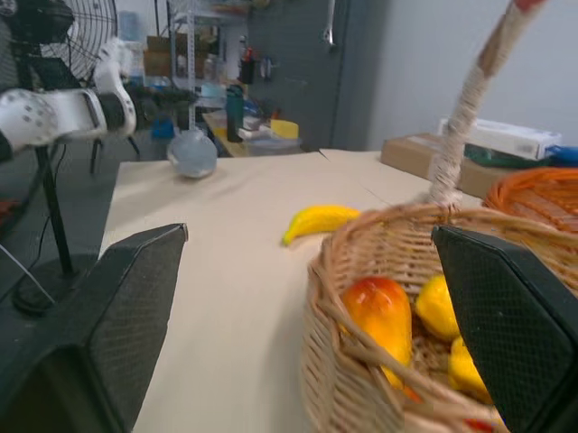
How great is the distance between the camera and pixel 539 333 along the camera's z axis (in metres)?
0.06

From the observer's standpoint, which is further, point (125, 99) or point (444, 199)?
point (125, 99)

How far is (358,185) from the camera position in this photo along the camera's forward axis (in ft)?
2.05

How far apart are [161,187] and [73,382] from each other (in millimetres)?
556

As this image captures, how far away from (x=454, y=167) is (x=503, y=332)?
224mm

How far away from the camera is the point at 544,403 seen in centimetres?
6.0

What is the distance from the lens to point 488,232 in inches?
11.03

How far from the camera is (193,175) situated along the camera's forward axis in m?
0.57

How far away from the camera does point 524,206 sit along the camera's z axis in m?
0.46

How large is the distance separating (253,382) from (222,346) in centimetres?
4.3

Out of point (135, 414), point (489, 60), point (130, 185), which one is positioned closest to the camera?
point (135, 414)

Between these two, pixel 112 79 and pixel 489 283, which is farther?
pixel 112 79

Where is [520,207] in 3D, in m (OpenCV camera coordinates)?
(0.308, -0.010, 0.459)

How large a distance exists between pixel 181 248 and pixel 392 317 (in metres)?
0.17

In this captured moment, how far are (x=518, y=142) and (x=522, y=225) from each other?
401mm

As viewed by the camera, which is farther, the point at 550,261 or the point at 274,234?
the point at 274,234

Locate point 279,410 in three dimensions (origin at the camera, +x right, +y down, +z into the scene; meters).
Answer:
(-0.003, 0.130, 0.235)

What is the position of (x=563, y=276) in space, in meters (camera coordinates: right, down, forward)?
(0.201, 0.044, 0.253)

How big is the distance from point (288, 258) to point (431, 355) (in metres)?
0.18

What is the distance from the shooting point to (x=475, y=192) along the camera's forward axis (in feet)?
2.04

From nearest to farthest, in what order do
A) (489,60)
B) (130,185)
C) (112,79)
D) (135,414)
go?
(135,414) < (489,60) < (112,79) < (130,185)

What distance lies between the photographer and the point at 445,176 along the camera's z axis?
0.27 metres

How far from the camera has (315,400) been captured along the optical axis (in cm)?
19.7
